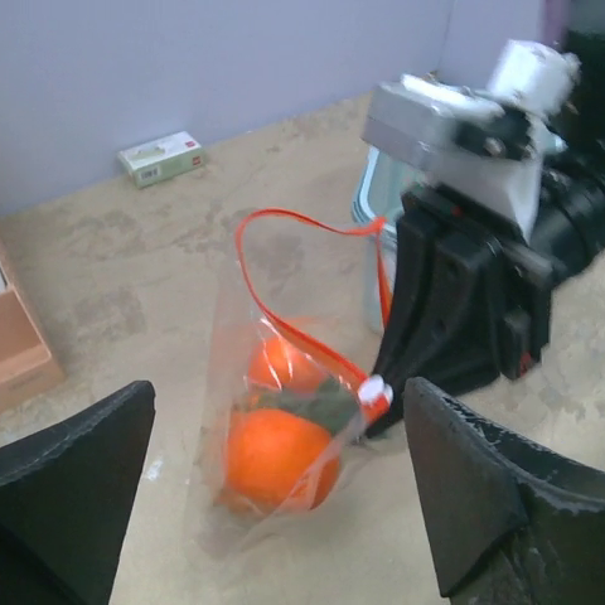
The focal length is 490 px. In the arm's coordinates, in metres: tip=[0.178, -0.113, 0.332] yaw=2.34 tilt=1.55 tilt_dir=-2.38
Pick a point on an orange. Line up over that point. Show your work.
Orange: pixel (275, 446)
Spot straight below the gripper: (285, 599)
Gap right in the picture ≈ -0.005 m
Gap up in the picture ≈ 0.047 m
Picture right, in the arm's axes = (cos(yaw), sin(yaw)) = (cos(2.34), sin(2.34)) = (-0.696, 0.718)
Picture up, in the arm's axes = (-sin(yaw), cos(yaw)) = (-0.718, -0.696)
Move = gap right · picture right + gap up · picture up = -0.005 · (-0.696, 0.718) + 0.047 · (-0.718, -0.696) = (-0.030, -0.036) m
New position = tip + move = (0.178, -0.113) + (-0.030, -0.036) = (0.148, -0.149) m
Length of the move = √((-0.030)² + (-0.036)²) = 0.047 m
Lined up before the move (within 0.02 m)? 0.047 ≥ 0.02, so no
